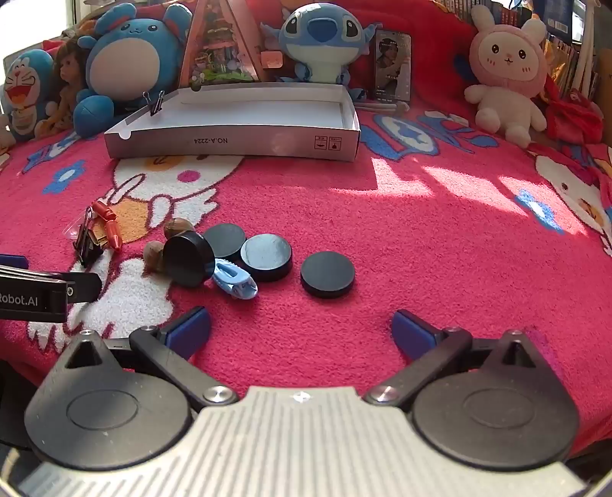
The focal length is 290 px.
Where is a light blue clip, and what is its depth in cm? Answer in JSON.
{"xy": [235, 282], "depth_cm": 15.1}
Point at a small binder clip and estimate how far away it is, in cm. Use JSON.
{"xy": [155, 110], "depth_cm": 36.9}
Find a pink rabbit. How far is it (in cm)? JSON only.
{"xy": [504, 72], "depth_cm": 35.2}
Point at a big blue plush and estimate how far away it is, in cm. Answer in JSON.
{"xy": [122, 61], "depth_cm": 35.9}
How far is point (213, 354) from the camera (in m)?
0.135
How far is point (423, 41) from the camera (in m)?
0.425
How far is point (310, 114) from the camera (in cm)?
38.6
